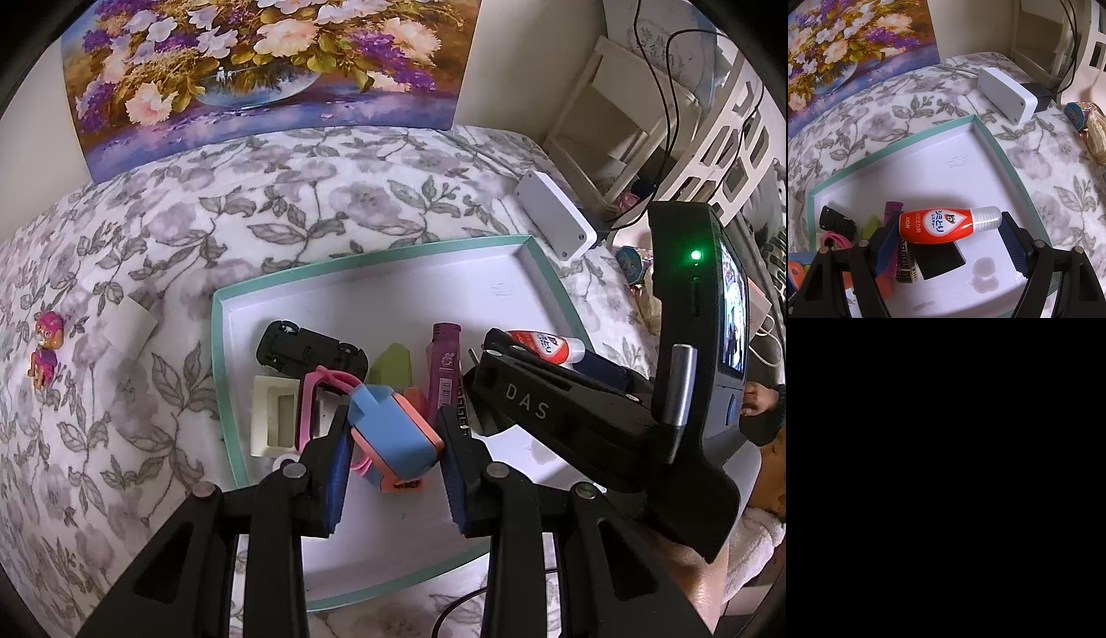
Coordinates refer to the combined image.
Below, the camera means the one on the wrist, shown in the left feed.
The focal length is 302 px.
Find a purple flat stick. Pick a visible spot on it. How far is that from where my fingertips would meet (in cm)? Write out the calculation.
Where the fingertips would meet: pixel (391, 415), depth ~ 13.1 cm
Purple flat stick: pixel (442, 364), depth ~ 19.8 cm
Forward = object depth - fingertip depth = 19.8 - 13.1 = 6.7 cm
Right of the fingertips ~ 3.4 cm
Down from the fingertips ~ -1.7 cm
Distance = sqrt(forward**2 + right**2 + down**2) = sqrt(6.7**2 + 3.4**2 + (-1.7)**2) = 7.7 cm
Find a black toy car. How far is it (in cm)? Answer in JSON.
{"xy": [310, 351], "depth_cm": 18.8}
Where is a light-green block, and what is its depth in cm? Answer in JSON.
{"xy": [393, 364], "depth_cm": 20.5}
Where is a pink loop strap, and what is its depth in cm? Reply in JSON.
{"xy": [319, 393], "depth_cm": 17.4}
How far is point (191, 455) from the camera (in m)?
0.172
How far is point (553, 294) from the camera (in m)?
0.256
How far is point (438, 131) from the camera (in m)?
0.366
